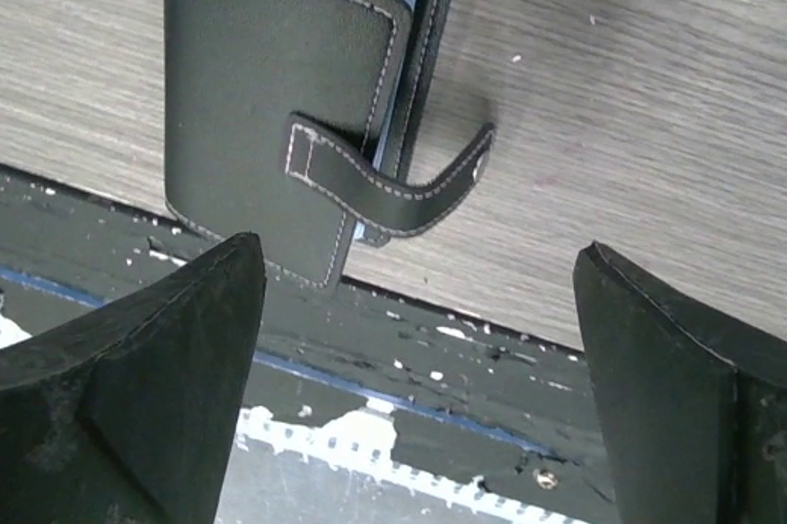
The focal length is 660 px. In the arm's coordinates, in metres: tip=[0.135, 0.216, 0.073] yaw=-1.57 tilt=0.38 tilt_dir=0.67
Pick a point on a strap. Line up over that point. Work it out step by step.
Strap: at (394, 206)
Going straight down, the gripper lands at: (450, 173)
Gap right in the picture ~ -0.013 m
Gap up in the picture ~ -0.006 m
Picture right, in the arm's axes = (cos(yaw), sin(yaw)) = (cos(-1.57), sin(-1.57)) = (0.001, -1.000)
Picture up, in the arm's axes = (-sin(yaw), cos(yaw)) = (1.000, 0.001)
Move = gap right * picture right + gap up * picture up = -0.013 * (0.001, -1.000) + (-0.006) * (1.000, 0.001) = (-0.006, 0.013) m
Target = tip + move = (0.135, 0.216) + (-0.006, 0.013) = (0.129, 0.229) m
Distance to move = sqrt((-0.006)**2 + 0.013**2) = 0.014 m
Already lined up (within 0.02 m)? 0.014 < 0.02, so yes
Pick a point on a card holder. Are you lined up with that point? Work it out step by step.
Card holder: at (306, 9)
Going straight down, the gripper lands at: (450, 173)
Gap right in the picture ~ -0.039 m
Gap up in the picture ~ 0.042 m
Picture right, in the arm's axes = (cos(yaw), sin(yaw)) = (cos(-1.57), sin(-1.57)) = (0.001, -1.000)
Picture up, in the arm's axes = (-sin(yaw), cos(yaw)) = (1.000, 0.001)
Move = gap right * picture right + gap up * picture up = -0.039 * (0.001, -1.000) + 0.042 * (1.000, 0.001) = (0.042, 0.039) m
Target = tip + move = (0.135, 0.216) + (0.042, 0.039) = (0.177, 0.255) m
Distance to move = sqrt(0.042**2 + 0.039**2) = 0.057 m
Lined up (within 0.02 m)? 0.057 >= 0.02, so no
